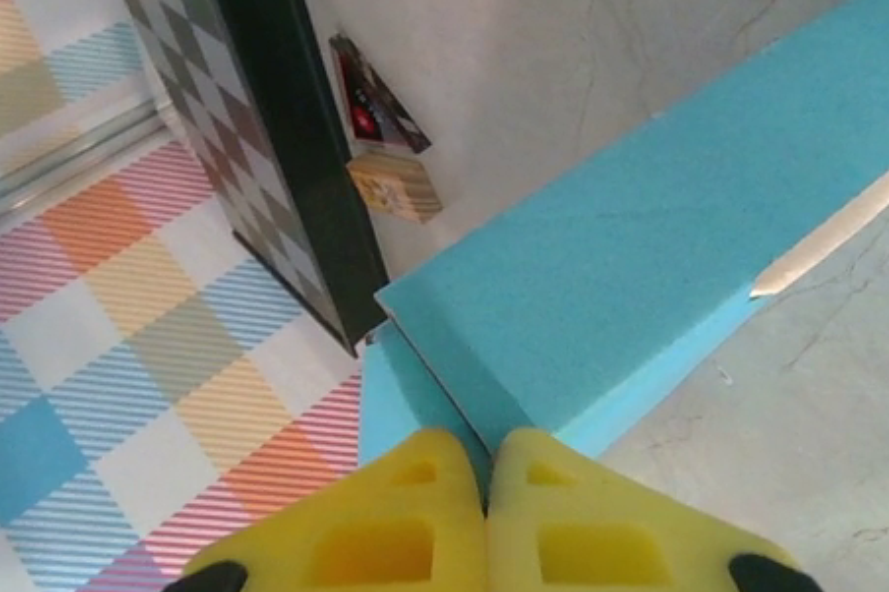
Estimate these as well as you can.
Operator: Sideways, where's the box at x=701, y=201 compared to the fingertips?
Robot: Right by 0.031m
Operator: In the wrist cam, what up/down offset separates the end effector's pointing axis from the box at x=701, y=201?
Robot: Up by 0.020m
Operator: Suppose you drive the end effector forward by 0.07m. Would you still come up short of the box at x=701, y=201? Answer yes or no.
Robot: No
